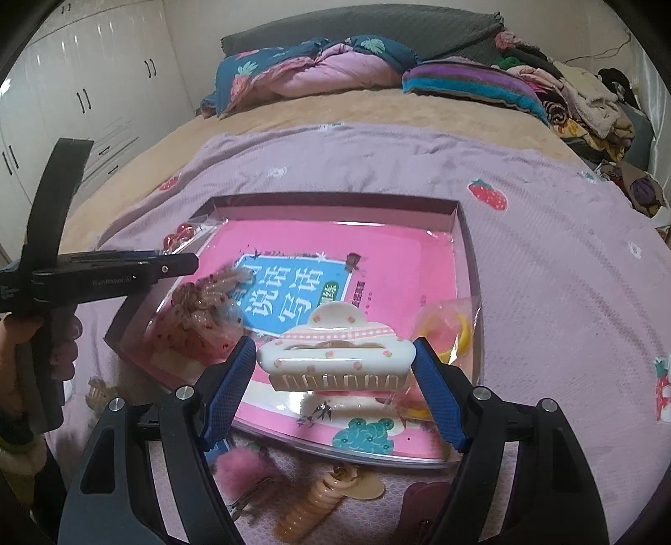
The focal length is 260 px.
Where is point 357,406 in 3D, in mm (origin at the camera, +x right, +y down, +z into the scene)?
(16, 86, 154)

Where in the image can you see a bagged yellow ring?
[453,327]

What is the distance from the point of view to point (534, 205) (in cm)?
25.8

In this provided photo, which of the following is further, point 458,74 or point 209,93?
point 209,93

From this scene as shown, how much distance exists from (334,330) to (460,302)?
0.300 feet

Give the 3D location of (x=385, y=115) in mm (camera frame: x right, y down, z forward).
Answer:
(140, -432, 588)

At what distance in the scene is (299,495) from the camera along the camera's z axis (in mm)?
116

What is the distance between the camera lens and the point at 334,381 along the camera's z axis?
0.12m

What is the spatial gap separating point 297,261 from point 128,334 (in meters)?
0.20

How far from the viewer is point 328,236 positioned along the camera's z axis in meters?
0.27

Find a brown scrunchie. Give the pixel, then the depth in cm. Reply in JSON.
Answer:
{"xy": [205, 302], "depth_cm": 19.7}

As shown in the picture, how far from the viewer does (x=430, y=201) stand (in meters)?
0.24

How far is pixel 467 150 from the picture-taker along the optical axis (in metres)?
0.38

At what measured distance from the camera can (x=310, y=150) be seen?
42.5cm

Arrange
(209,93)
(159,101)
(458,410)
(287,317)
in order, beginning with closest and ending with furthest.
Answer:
(458,410) < (287,317) < (159,101) < (209,93)

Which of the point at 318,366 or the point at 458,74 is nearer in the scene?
the point at 318,366

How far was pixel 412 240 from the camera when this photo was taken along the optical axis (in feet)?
0.82

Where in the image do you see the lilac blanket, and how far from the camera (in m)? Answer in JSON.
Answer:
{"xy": [545, 260], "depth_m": 0.198}

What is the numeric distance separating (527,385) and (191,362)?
0.872 ft

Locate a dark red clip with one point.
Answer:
(423,507)

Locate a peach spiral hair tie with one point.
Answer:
(318, 499)

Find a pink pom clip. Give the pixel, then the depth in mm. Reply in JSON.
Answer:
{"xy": [247, 465], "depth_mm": 108}

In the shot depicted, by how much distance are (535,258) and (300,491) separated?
286 mm
